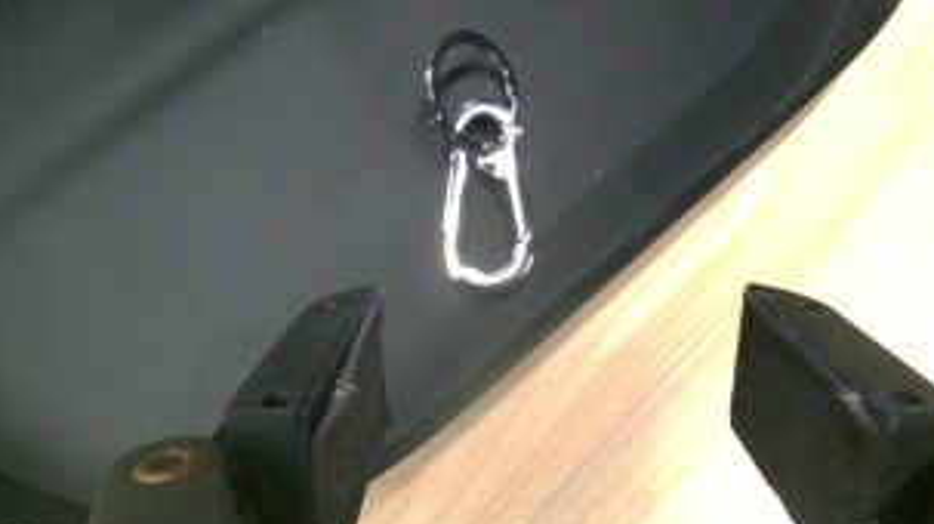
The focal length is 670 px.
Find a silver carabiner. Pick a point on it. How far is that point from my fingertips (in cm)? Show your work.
Where the fingertips would meet: at (553, 337), depth ~ 11.4 cm
Silver carabiner: at (494, 161), depth ~ 17.4 cm
Forward = object depth - fingertip depth = 17.4 - 11.4 = 6.0 cm
Right of the fingertips ~ -1.0 cm
Down from the fingertips ~ -4.2 cm
Total distance = sqrt(forward**2 + right**2 + down**2) = sqrt(6.0**2 + (-1.0)**2 + (-4.2)**2) = 7.4 cm
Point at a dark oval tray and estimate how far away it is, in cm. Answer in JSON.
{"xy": [143, 143], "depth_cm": 16.2}
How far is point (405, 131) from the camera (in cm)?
17.3
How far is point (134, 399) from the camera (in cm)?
15.4
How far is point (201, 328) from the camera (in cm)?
15.9
